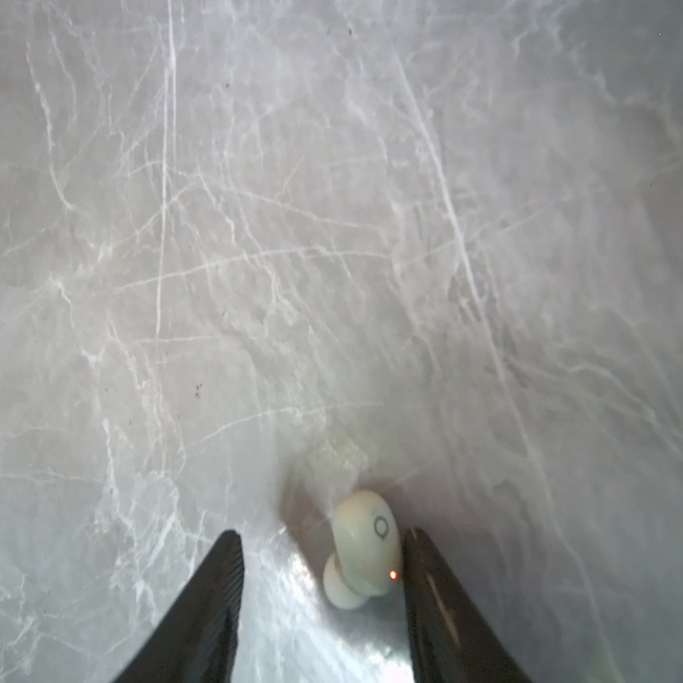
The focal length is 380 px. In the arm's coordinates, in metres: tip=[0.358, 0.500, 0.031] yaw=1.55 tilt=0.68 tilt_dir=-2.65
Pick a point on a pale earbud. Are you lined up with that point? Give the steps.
Pale earbud: at (364, 547)
Going straight down, the gripper lands at: (333, 530)
Offset right in the picture ≈ 0.012 m
Offset up in the picture ≈ 0.001 m
Picture right, in the arm's axes = (cos(yaw), sin(yaw)) = (cos(1.55), sin(1.55)) = (0.021, 1.000)
Picture up, in the arm's axes = (-sin(yaw), cos(yaw)) = (-1.000, 0.021)
Move = offset right * picture right + offset up * picture up = 0.012 * (0.021, 1.000) + 0.001 * (-1.000, 0.021) = (-0.001, 0.012) m
Goal = tip + move = (0.358, 0.500) + (-0.001, 0.012) = (0.357, 0.512) m
Length of the move = sqrt((-0.001)^2 + 0.012^2) = 0.012 m
Lined up (within 0.02 m)? 0.012 < 0.02, so yes
